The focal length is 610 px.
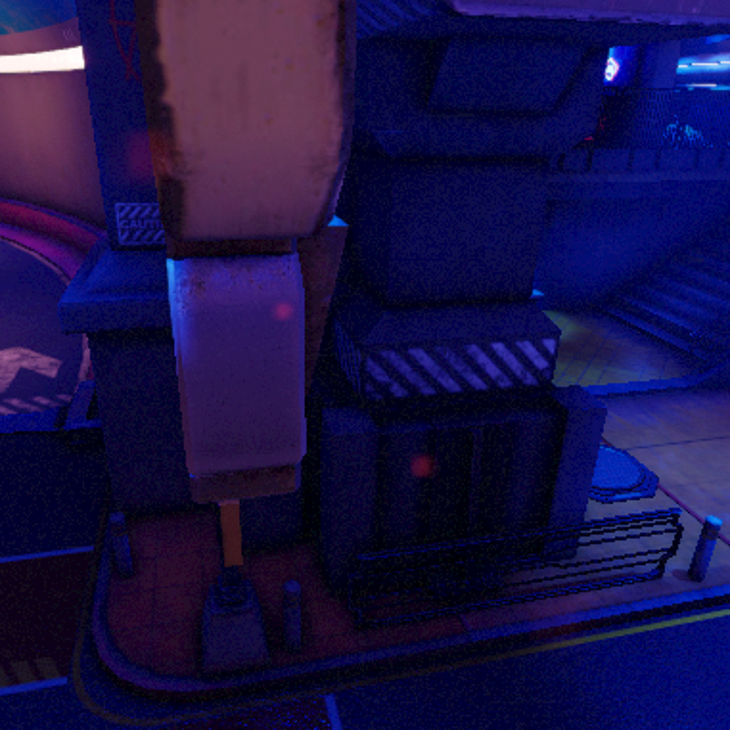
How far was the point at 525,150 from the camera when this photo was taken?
7851mm

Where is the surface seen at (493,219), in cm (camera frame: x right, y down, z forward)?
(167, -191, 819)

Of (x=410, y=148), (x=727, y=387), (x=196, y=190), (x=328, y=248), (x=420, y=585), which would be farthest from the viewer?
(x=727, y=387)

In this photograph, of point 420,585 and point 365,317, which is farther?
point 420,585

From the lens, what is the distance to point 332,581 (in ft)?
28.7

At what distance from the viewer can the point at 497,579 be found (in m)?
9.13

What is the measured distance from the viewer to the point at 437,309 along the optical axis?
8467 mm

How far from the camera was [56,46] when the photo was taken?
25.1 metres

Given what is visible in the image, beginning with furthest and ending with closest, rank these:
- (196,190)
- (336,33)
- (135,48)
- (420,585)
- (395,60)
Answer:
(420,585) > (135,48) > (395,60) > (196,190) > (336,33)

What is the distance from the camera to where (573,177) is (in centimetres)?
1989

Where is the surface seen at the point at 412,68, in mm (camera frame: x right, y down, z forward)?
(522, -3320, 6963)

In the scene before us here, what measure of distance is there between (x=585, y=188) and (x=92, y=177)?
20.2 m

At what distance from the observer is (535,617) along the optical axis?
8648mm

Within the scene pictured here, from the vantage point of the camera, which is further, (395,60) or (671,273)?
(671,273)

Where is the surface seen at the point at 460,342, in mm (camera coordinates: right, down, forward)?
(1302, -309, 8501)

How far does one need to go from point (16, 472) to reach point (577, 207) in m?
17.8

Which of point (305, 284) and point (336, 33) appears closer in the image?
point (336, 33)

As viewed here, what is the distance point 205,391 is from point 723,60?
1425 inches

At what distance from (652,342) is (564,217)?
4892 millimetres

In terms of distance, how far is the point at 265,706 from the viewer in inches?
291

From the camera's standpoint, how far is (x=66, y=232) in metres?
29.5

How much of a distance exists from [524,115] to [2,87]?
109 feet

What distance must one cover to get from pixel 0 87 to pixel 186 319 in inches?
1485
